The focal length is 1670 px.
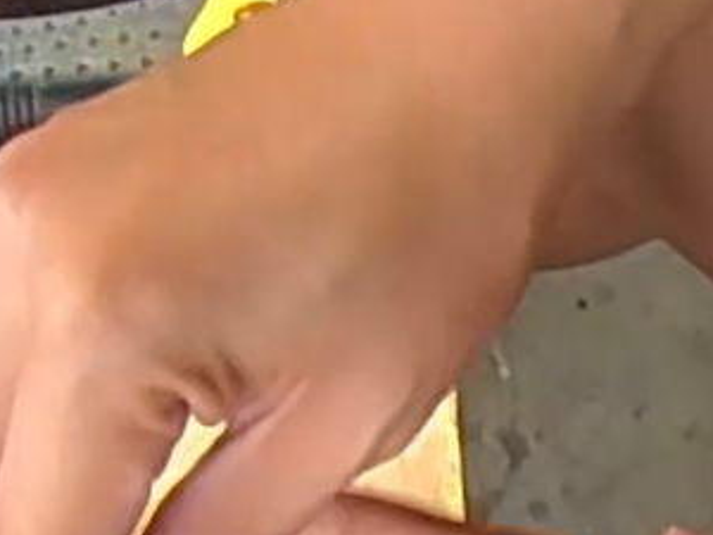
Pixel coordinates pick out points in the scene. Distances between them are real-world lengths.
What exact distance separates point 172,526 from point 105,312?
50 millimetres

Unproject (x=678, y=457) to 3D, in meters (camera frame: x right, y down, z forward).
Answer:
(0.239, 0.141, 1.245)

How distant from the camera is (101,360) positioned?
0.239m

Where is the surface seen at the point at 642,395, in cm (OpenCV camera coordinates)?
(21.3, 9.5, 124.8)

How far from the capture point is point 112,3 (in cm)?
42.1

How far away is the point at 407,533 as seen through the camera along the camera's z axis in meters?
0.286

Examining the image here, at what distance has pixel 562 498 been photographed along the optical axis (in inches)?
47.23

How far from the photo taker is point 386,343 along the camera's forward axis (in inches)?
10.15

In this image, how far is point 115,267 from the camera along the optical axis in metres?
0.241

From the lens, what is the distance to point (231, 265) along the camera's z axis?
0.242 m

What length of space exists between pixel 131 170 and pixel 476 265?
0.055m

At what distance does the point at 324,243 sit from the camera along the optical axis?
0.805 ft

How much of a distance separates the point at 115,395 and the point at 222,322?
19mm

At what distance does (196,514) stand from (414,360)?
1.76 inches

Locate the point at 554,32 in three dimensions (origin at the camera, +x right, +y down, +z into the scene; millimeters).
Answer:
(31, -37, 265)

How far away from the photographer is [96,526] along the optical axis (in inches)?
10.02
